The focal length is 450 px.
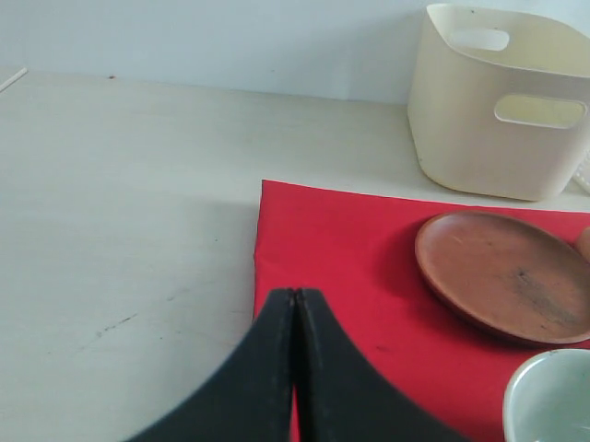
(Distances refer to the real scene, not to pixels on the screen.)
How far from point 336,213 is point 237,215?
0.094 metres

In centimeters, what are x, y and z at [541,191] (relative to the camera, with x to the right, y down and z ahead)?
(26.1, -0.9, 48.1)

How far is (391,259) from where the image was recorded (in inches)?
15.09

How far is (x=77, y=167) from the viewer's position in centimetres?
47.5

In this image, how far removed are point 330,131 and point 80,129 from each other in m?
0.304

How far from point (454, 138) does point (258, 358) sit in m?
0.429

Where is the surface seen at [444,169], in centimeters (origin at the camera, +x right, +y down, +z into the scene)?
(16.2, -3.3, 48.8)

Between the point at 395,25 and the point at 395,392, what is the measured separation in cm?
61.4

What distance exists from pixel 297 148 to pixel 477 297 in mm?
277

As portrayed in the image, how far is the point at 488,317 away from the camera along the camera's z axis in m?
0.331

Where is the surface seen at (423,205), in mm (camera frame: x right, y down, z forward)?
(130, 5, 454)

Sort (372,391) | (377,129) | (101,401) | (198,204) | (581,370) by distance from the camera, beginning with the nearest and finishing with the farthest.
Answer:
(372,391), (581,370), (101,401), (198,204), (377,129)

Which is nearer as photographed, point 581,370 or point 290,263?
point 581,370

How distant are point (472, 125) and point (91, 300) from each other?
37.0 cm

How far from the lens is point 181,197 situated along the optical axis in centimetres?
44.5

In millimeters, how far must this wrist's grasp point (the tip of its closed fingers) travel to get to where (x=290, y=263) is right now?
248

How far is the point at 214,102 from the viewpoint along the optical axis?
63.2cm

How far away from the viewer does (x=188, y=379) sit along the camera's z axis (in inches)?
11.37

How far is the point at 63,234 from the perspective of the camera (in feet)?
1.278

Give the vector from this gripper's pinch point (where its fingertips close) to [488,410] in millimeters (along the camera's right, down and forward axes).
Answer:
(117, 96, 159)

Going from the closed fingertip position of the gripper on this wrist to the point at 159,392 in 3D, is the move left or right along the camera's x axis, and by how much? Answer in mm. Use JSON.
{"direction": "left", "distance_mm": 84}

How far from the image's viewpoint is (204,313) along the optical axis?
0.332m

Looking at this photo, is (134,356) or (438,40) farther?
(438,40)

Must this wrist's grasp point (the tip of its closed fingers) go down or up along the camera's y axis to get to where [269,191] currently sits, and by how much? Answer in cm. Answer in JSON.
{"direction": "up", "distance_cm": 4.0}

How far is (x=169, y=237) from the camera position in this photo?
0.397 meters

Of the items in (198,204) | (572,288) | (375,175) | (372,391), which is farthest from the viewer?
(375,175)

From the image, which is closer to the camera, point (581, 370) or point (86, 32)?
point (581, 370)
